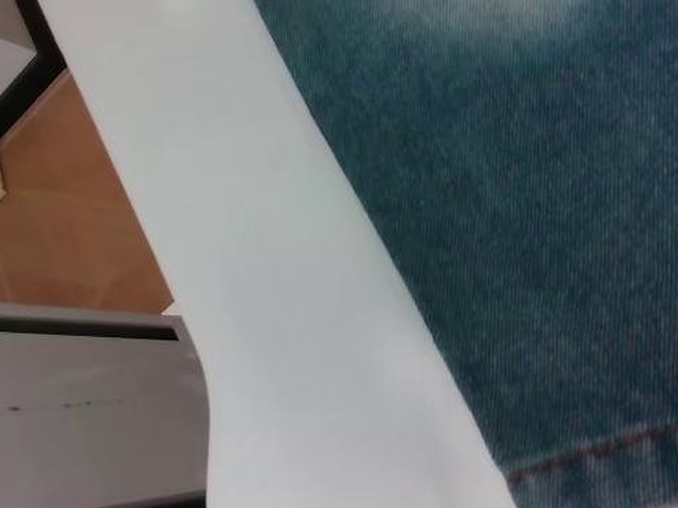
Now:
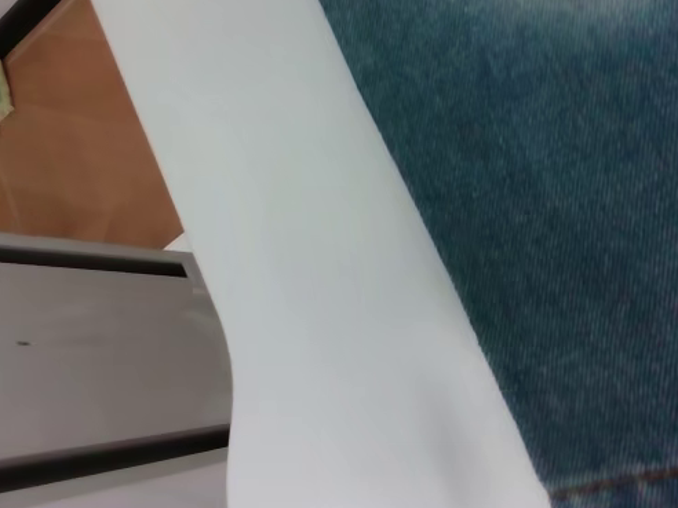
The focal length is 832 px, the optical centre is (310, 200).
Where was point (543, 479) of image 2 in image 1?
[499, 463]
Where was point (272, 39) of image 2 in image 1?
[231, 77]
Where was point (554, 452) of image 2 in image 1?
[508, 437]
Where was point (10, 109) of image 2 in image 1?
[2, 193]
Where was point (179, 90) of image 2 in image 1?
[148, 131]
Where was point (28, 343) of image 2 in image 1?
[18, 407]
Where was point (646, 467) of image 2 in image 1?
[593, 441]
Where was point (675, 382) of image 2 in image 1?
[615, 359]
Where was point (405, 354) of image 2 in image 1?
[367, 359]
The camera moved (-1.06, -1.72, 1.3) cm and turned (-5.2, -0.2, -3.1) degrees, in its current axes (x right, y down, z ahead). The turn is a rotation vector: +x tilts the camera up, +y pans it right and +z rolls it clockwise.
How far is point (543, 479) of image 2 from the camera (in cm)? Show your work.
Same point in image 1: (499, 463)
Lens distortion: small
Corrected for the turn = (499, 463) rotated by (5.2, 0.2, 3.1) degrees = (485, 392)
Parallax in y = 392 - 479 = -87 px
Pixels from centre = 392 - 200 = 192 px
Depth = (focal length · move down - pixels from centre · move ahead) / parallax = (832 · (-1.72) - 192 · 1.3) / (-87) = (-1431.04 - 249.6) / (-87) = -1680.64 / (-87) = 19.3 cm
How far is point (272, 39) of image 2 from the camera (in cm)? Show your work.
Same point in image 1: (231, 77)
Lens distortion: small
Corrected for the turn = (231, 77) rotated by (5.2, 0.2, 3.1) degrees = (241, -5)
Parallax in y = -5 - 39 = -44 px
Pixels from centre = -5 - 200 = -205 px
Depth = (focal length · move down - pixels from centre · move ahead) / parallax = (832 · (-1.72) - (-205) · 1.3) / (-44) = (-1431.04 - (-266.5)) / (-44) = -1164.54 / (-44) = 26.5 cm
